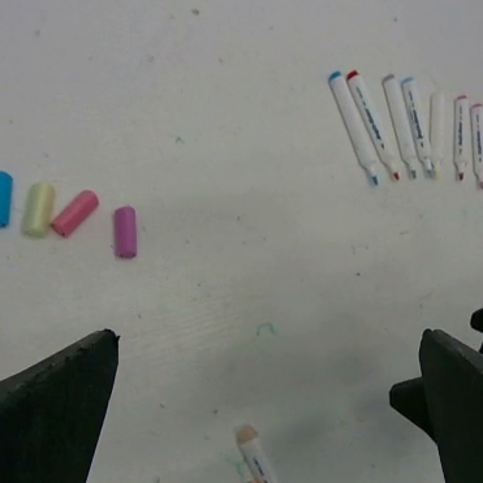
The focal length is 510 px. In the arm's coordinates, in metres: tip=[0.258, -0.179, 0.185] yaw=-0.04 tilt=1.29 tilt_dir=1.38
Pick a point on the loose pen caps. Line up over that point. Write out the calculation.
Loose pen caps: pixel (39, 210)
Spot straight below the gripper: (137, 403)
Gap right in the picture ~ -0.071 m
Gap up in the picture ~ 0.101 m
Picture right, in the arm's axes = (cos(yaw), sin(yaw)) = (cos(-0.04), sin(-0.04)) = (0.999, -0.040)
Picture up, in the arm's axes = (-sin(yaw), cos(yaw)) = (0.040, 0.999)
Move = gap right * picture right + gap up * picture up = -0.071 * (0.999, -0.040) + 0.101 * (0.040, 0.999) = (-0.067, 0.104) m
Target = tip + move = (0.258, -0.179) + (-0.067, 0.104) = (0.191, -0.075) m
Length of the move = sqrt((-0.067)**2 + 0.104**2) = 0.124 m
Already lined up (within 0.02 m)? 0.124 >= 0.02, so no
